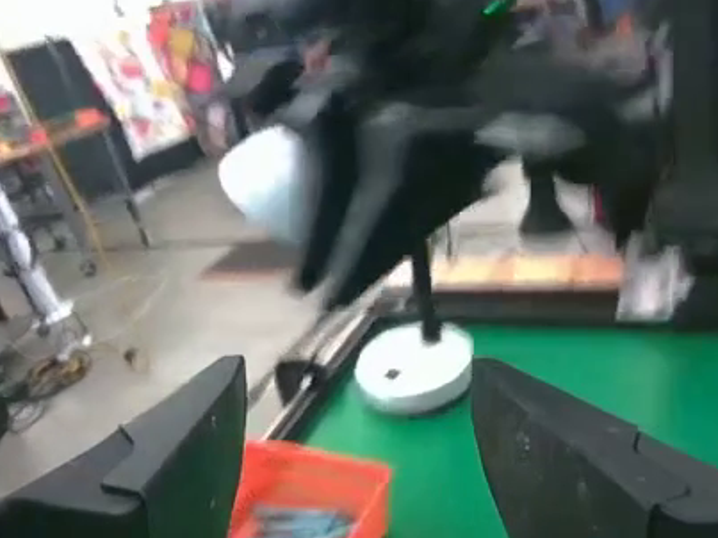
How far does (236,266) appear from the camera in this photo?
142.98 inches

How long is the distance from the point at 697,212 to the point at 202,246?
152.52 inches

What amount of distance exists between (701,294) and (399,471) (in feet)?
1.142

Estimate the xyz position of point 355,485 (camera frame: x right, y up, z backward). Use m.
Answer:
(-0.004, -0.174, -0.461)

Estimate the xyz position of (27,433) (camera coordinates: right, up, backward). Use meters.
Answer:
(-1.472, -0.732, -2.415)

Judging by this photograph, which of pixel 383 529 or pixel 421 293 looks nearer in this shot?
pixel 383 529

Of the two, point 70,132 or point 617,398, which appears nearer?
point 617,398

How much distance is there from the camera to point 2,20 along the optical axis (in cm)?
406.1

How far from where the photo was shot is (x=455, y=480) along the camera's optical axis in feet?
1.621

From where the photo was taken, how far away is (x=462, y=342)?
2.066 feet

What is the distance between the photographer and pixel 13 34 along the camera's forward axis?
4108mm

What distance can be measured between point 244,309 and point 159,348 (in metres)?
0.482

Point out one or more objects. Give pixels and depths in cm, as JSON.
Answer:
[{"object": "orange tray", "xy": [300, 517], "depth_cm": 47.8}]

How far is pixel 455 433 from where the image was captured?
1.792 feet

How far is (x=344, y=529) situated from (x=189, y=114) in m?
4.921

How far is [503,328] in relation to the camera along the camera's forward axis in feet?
2.259

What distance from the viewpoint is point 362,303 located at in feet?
2.589

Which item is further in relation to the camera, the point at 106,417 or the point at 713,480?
the point at 106,417
